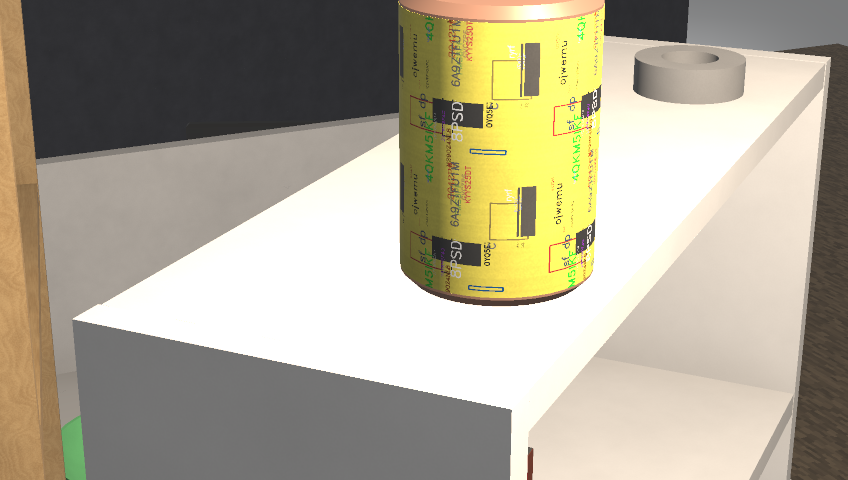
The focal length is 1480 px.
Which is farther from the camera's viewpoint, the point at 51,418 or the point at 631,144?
the point at 51,418

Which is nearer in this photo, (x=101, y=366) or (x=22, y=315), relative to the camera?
(x=101, y=366)

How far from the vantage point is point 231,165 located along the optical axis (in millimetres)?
1566

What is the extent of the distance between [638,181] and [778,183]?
0.285 meters

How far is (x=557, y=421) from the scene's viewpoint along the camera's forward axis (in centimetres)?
93.6

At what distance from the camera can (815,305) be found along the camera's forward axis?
394.1cm

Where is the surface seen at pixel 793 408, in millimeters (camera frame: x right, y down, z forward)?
(244, 111, 978)

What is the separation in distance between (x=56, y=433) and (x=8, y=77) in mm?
297

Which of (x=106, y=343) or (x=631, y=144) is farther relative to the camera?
(x=631, y=144)

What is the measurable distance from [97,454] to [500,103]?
195mm

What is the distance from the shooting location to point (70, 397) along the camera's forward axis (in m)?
1.501

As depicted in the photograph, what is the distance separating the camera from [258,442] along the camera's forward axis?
50.7 cm

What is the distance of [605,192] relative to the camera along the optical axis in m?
0.662

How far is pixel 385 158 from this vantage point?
0.711 metres

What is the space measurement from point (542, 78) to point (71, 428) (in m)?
0.925

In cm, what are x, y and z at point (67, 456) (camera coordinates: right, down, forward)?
(-31.6, 19.2, 131.2)

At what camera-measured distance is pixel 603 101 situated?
811 mm
